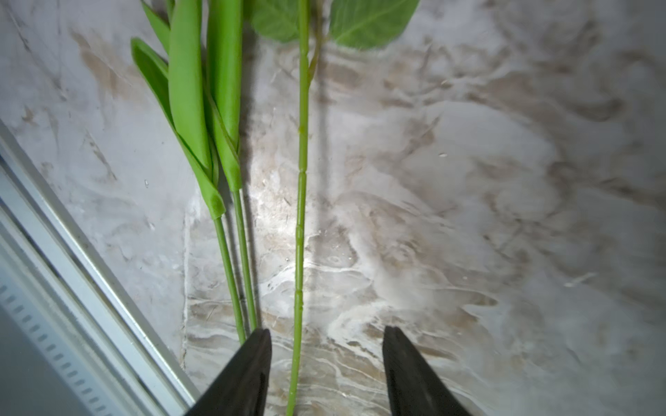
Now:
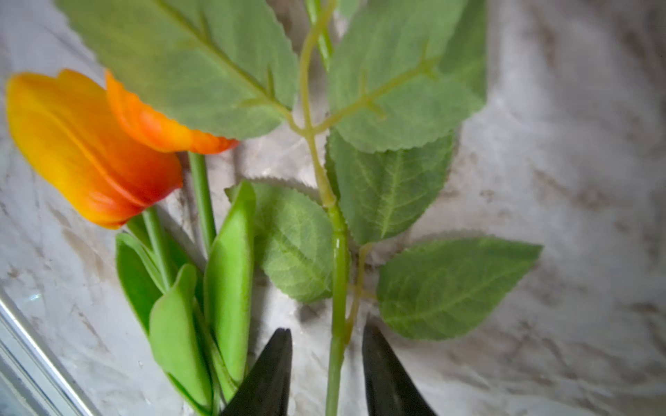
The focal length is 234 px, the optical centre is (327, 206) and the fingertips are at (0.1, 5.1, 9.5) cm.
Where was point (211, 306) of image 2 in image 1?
[212, 69]
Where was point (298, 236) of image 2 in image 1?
out of view
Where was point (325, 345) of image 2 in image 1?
[298, 104]
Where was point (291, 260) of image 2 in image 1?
[270, 10]
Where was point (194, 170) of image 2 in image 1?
out of view
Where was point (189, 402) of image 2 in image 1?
[192, 163]
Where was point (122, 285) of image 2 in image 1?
[140, 72]
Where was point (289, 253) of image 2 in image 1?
[268, 5]
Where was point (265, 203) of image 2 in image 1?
out of view
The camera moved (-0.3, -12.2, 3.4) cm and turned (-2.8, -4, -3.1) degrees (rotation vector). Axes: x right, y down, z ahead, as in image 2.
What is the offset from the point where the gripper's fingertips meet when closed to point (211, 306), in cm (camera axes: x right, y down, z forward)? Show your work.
In image 1: (212, 69)
Lens distortion: small, but non-square pixels can throw off triangulation
Depth by eye ~ 9.4 cm
Right of the camera ~ -4.7 cm
Down from the camera ~ 3.8 cm
From the fingertips = (right, down, depth) - fingertips = (-4.7, 3.8, 9.4) - (0.1, 5.1, 9.5) = (-4.8, -1.3, -0.1) cm
Between the fingers? maybe
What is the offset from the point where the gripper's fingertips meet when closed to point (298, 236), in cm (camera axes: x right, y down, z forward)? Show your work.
In image 1: out of view, so can't triangulate
Depth by eye ~ 8.4 cm
Right of the camera = (x - centre x) * depth / focal length = (298 - 327) * 8.4 / 234 = -1.0 cm
Down from the camera = (y - centre y) * depth / focal length = (236 - 206) * 8.4 / 234 = 1.1 cm
From the fingertips = (right, down, depth) - fingertips = (-1.0, 1.1, 8.4) - (0.1, 5.1, 9.5) = (-1.1, -4.0, -1.1) cm
Between the fingers? no
